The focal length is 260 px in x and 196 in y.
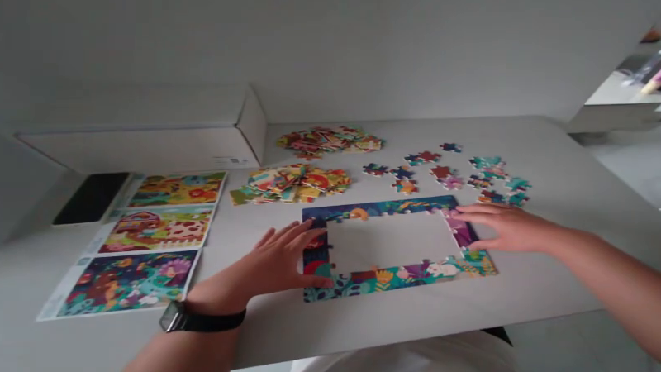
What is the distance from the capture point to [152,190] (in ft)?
2.037

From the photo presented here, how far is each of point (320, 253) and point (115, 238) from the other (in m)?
0.365

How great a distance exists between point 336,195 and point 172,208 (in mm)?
308

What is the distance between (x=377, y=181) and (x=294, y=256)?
0.962ft

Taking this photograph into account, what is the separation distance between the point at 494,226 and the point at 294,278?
0.318 meters

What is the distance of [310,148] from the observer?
0.685m

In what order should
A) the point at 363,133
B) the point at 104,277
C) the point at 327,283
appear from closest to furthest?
1. the point at 327,283
2. the point at 104,277
3. the point at 363,133

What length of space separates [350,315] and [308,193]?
0.318m

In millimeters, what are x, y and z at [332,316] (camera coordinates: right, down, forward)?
(0, 248, 345)

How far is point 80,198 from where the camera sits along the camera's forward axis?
667mm

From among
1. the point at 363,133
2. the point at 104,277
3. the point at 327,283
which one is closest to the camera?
the point at 327,283

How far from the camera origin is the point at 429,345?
0.361 m

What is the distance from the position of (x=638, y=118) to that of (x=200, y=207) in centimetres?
288.1

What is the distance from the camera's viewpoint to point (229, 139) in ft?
2.789

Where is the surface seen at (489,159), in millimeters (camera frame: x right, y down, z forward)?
(395, -91, 606)

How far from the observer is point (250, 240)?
48.1 centimetres

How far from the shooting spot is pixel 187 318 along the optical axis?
0.295m

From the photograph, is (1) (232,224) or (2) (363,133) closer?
(1) (232,224)

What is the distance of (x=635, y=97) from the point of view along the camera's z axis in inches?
57.43

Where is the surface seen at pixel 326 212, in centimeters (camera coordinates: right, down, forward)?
(-0.5, 7.0, 51.7)

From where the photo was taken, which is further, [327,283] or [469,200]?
[469,200]

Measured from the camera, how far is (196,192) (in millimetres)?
597

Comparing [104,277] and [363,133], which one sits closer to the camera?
[104,277]
